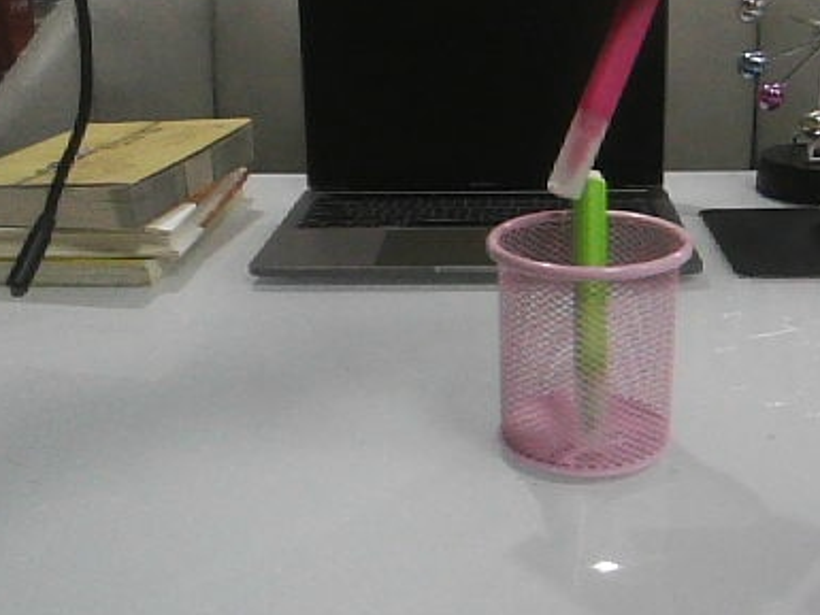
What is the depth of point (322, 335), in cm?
62.5
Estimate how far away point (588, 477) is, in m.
0.458
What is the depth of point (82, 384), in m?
0.563
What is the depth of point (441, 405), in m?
0.540
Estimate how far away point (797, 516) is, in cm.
44.0
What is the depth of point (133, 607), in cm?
38.6
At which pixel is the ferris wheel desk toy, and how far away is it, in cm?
(801, 56), 112.3 cm
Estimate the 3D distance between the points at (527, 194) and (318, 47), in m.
0.209
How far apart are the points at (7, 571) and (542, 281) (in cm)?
23.8
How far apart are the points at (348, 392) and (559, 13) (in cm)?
44.5
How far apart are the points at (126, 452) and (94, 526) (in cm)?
6.5
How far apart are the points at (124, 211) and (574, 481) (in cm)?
38.5
